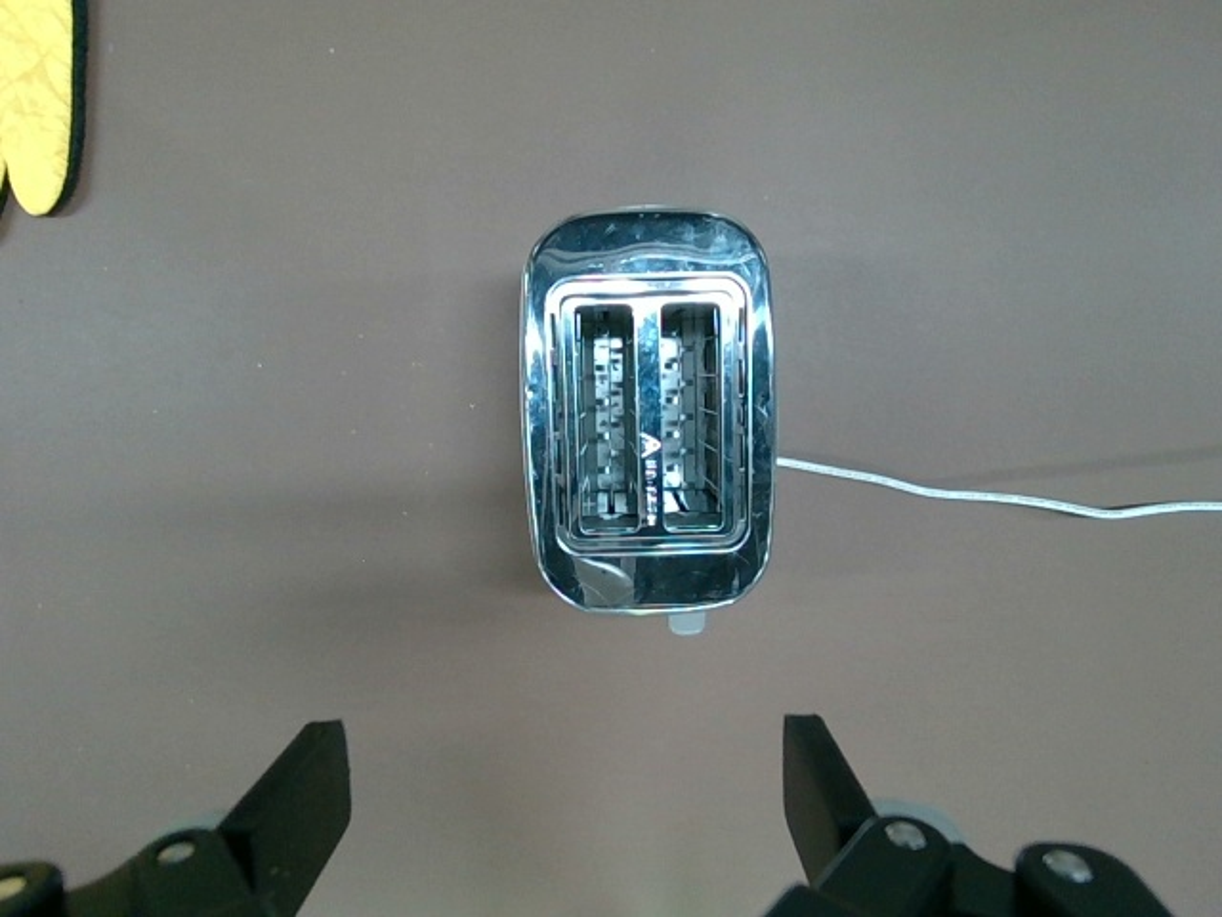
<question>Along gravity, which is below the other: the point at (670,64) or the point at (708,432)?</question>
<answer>The point at (670,64)</answer>
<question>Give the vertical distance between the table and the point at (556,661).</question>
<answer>Around 0 cm</answer>
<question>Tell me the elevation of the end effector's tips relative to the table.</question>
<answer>Around 46 cm</answer>
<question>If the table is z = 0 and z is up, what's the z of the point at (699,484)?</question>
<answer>Around 15 cm</answer>
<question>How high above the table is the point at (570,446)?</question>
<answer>Around 18 cm</answer>
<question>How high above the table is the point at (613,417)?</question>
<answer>Around 15 cm</answer>
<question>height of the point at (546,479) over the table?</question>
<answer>Around 18 cm</answer>
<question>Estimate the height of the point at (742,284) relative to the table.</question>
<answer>Around 18 cm</answer>
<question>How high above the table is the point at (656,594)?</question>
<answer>Around 18 cm</answer>
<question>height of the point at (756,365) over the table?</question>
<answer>Around 18 cm</answer>
